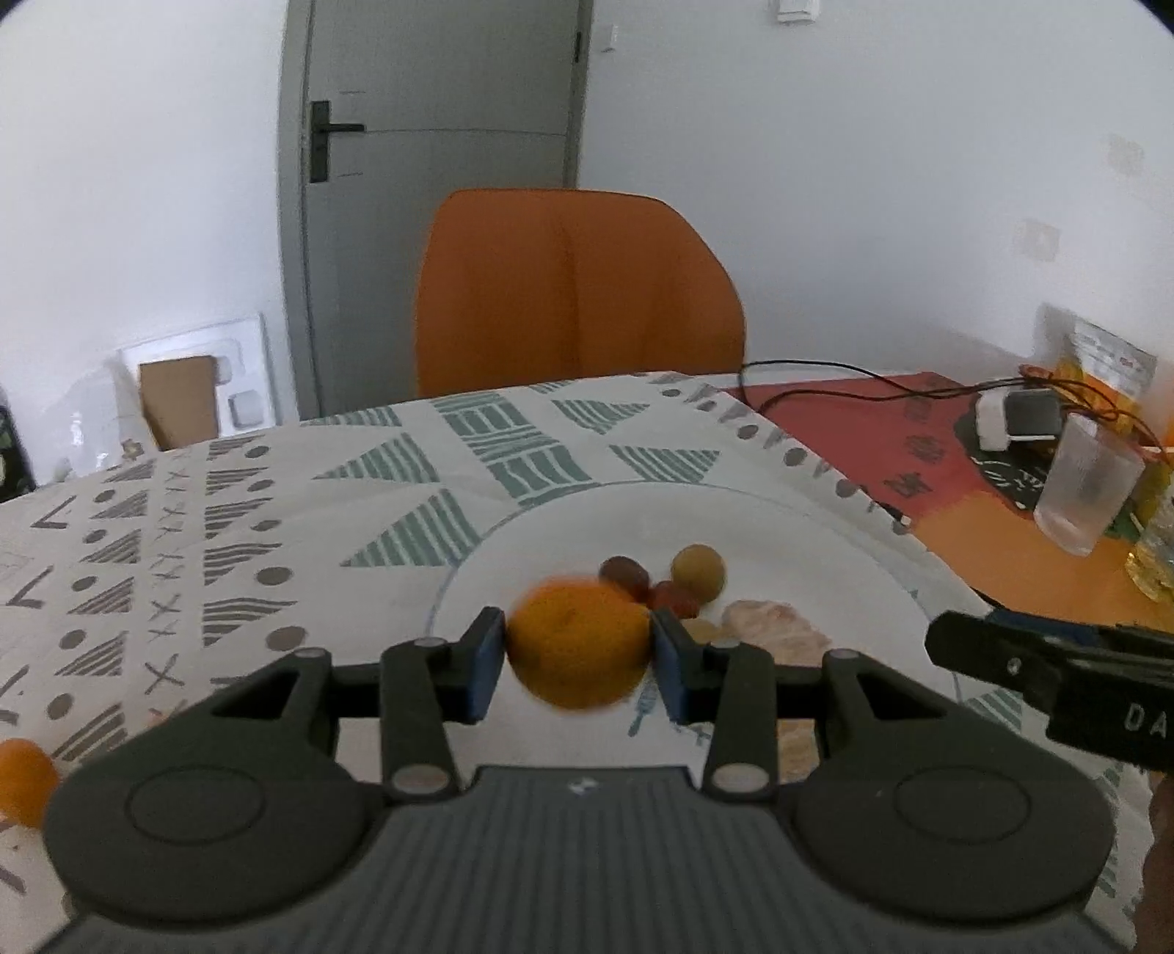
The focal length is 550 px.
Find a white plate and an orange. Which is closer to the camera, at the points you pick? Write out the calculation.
White plate: at (780, 555), depth ≈ 25.0 cm
Orange: at (577, 637), depth ≈ 12.8 cm
Depths: 12.8 < 25.0
Closer to the camera: orange
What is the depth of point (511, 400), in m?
0.419
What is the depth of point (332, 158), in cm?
113.0
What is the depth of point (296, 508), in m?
0.281
